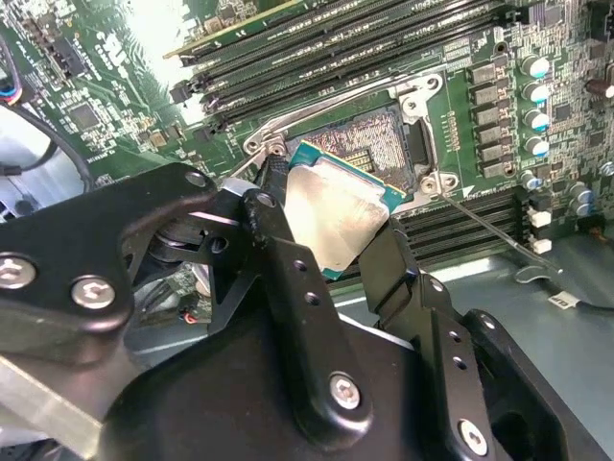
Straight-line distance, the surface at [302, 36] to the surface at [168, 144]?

The actual distance between the surface at [302, 36] and the surface at [168, 144] is close to 88 mm.

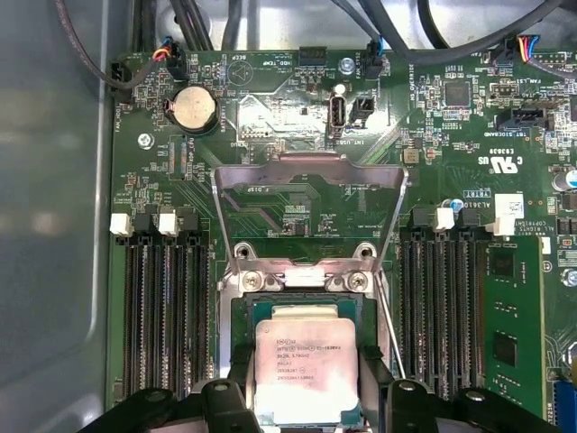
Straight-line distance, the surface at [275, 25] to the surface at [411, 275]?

The actual distance between the surface at [275, 25] and the surface at [411, 275] is close to 142 mm.

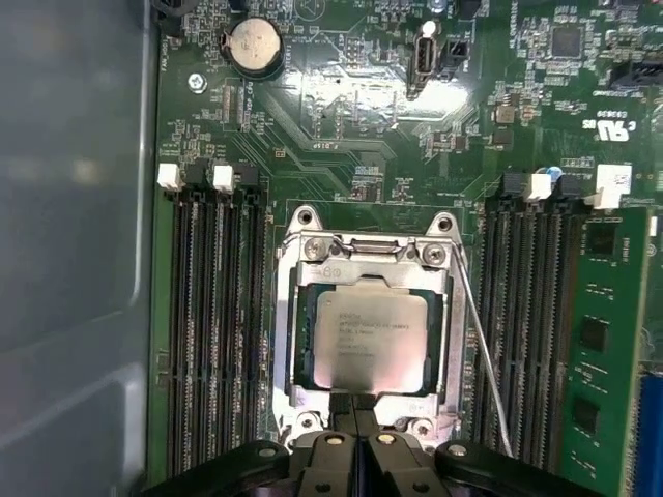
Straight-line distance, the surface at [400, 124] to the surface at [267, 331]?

The actual distance between the surface at [400, 124] and the surface at [267, 331] is close to 99 mm.

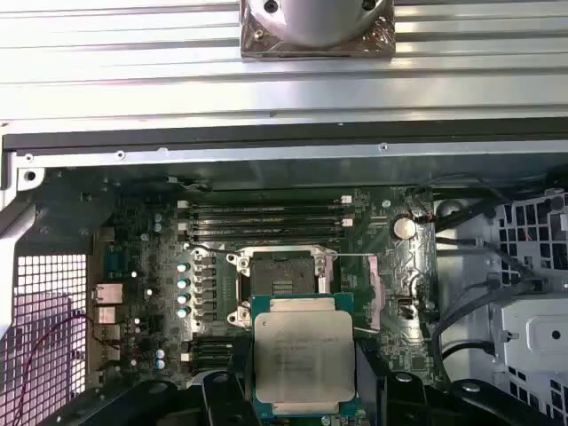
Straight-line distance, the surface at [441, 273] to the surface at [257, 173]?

The actual distance between the surface at [441, 273] and the surface at [257, 173] is close to 203 mm.

